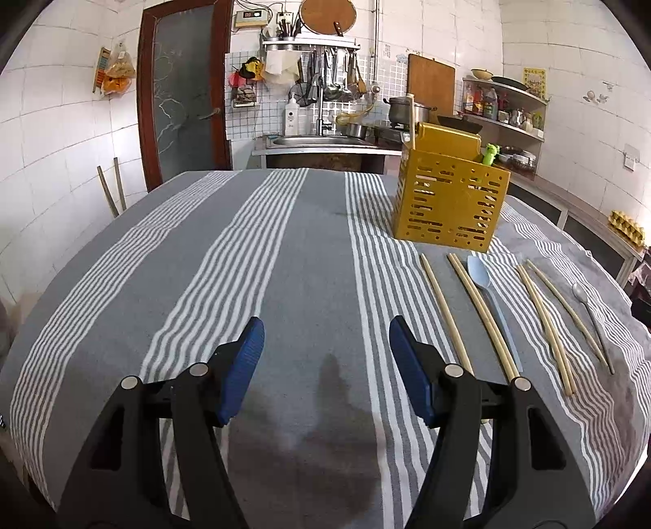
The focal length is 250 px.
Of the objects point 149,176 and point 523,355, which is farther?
point 149,176

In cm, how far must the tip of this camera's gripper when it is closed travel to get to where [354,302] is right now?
10.5

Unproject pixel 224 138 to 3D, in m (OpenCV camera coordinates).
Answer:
(-0.634, -0.767, 1.367)

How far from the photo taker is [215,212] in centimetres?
38.4

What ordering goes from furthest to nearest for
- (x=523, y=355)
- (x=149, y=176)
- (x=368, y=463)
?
(x=149, y=176) > (x=523, y=355) > (x=368, y=463)

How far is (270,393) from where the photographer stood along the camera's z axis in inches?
5.88

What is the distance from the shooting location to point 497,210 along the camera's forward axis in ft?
0.94

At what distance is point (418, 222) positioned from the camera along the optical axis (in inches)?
12.73

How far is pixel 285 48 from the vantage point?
1054 millimetres

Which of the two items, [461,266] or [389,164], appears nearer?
[461,266]

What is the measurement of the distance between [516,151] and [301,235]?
211.5 centimetres

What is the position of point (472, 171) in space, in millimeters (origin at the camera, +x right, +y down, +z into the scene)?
(190, -115, 270)

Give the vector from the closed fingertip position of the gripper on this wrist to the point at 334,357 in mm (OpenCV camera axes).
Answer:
(7, 38, 47)

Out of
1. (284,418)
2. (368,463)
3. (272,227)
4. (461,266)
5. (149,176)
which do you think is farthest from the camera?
(149,176)

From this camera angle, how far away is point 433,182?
28.8cm

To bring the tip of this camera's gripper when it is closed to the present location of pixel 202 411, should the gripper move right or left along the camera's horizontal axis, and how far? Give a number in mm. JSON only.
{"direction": "left", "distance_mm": 35}

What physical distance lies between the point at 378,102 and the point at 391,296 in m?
1.62

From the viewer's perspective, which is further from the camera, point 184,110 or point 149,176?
point 149,176

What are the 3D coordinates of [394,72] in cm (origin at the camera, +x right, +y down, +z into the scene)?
(47.2, -127.7, 131.6)

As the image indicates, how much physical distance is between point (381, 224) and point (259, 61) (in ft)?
4.29

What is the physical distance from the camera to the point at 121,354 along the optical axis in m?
0.15

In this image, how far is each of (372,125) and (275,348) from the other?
157.9cm

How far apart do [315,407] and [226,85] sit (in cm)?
166.8

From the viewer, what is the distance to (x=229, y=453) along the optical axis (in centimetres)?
10.8

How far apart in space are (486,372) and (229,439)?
0.19m

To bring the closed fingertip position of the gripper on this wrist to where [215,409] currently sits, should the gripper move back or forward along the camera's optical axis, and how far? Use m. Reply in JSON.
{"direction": "back", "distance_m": 0.070}

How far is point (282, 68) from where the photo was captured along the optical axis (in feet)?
3.53
